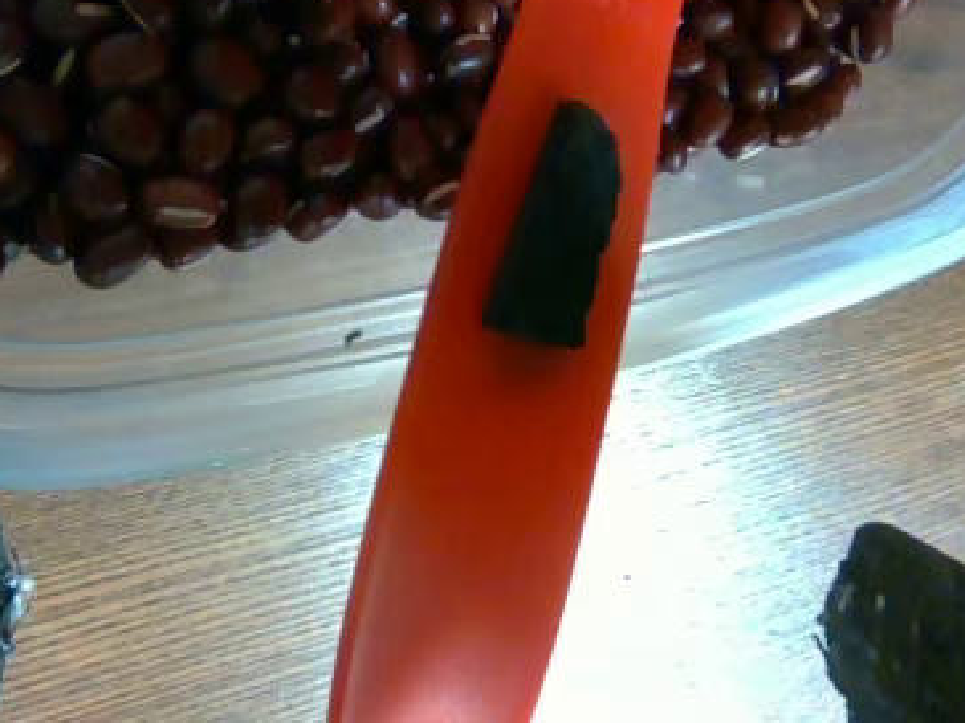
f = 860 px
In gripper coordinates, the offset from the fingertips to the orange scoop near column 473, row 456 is 0.003 meters to the right, 0.029 meters up and 0.018 meters back.
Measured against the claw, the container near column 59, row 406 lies left.
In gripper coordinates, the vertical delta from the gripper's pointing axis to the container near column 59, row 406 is 0.030 meters up.
